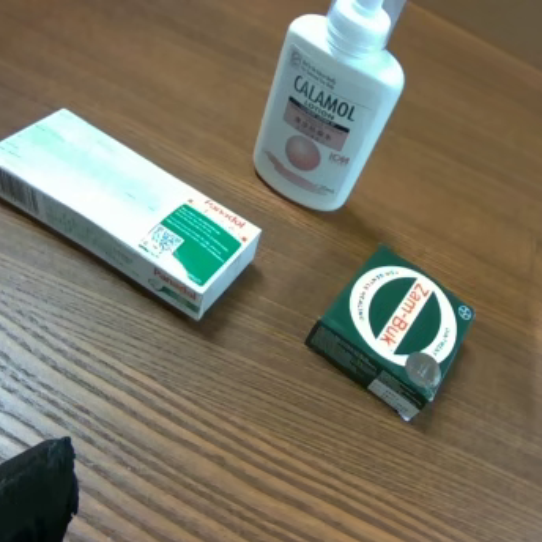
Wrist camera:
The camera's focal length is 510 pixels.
Query: Pushing the white-and-green box at x=122, y=208 rightward: does that bring it nearer the image centre?
Result: yes
Query: Pushing the green Zam-Buk box at x=396, y=325 from its right side in the image, would it travel toward the middle or the edge of the photo?
Result: the middle
